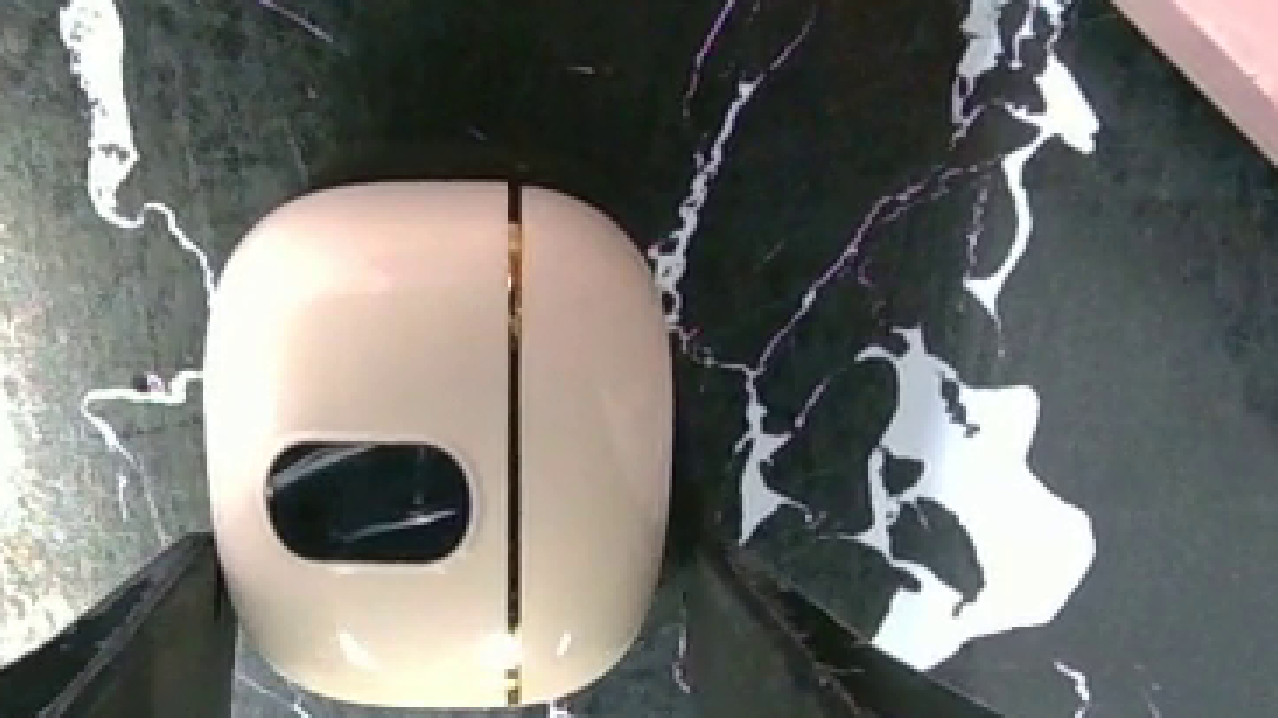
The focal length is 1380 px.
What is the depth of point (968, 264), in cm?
14.2
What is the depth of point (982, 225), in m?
0.14
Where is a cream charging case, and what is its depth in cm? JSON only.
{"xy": [432, 355], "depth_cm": 12.2}
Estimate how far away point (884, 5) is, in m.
0.13
